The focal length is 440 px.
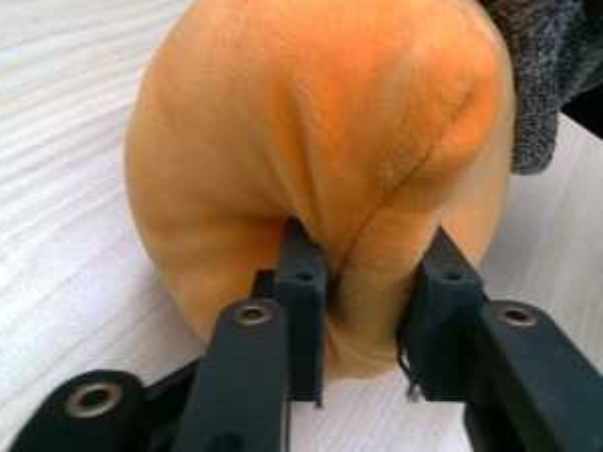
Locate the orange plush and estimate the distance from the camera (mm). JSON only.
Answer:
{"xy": [317, 136], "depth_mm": 72}

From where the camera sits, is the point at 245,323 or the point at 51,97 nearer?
the point at 245,323

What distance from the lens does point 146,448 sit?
59 mm

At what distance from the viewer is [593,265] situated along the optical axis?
24.9cm

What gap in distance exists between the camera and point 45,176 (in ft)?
0.560

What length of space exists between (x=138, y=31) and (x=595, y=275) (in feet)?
0.967

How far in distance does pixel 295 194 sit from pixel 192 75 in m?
0.029

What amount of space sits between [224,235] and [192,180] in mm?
15

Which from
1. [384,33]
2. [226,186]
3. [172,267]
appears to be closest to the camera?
[384,33]

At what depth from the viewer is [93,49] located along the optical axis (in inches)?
8.81

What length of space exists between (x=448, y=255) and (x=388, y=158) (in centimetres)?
2.5

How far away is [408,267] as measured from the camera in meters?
0.080

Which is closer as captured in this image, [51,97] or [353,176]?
[353,176]

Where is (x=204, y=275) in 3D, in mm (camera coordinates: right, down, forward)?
(-23, 12, 108)

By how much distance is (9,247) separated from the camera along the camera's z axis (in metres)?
0.150

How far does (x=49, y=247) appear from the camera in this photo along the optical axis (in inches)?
6.08

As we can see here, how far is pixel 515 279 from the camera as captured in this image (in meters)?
0.220

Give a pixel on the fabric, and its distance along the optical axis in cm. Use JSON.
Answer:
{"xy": [366, 287], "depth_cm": 8.3}

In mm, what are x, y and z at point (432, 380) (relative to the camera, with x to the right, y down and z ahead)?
(24, 28, 78)
